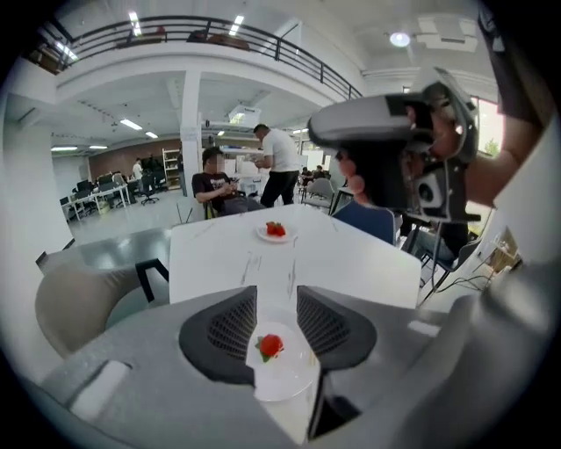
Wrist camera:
Which is at less depth: pixel (298, 99) or pixel (337, 225)?
A. pixel (298, 99) B. pixel (337, 225)
Answer: B
Pixel (356, 278): less than 0.5 ft from camera?
A. Yes B. No
Answer: B
Depth ordering question: pixel (283, 107) in front of pixel (195, 197) relative to the camera?
A. No B. Yes
Answer: A
Estimate the distance from the camera to pixel (188, 167).
A. 5.3 ft B. 8.9 ft C. 3.1 ft D. 1.8 ft
Answer: A
What is the distance between the camera and pixel (185, 131)?
A. 4.5 ft B. 8.6 ft
Answer: A
Next, the distance between pixel (188, 167) and pixel (185, 131).
A. 1.1 ft B. 1.7 ft
Answer: B
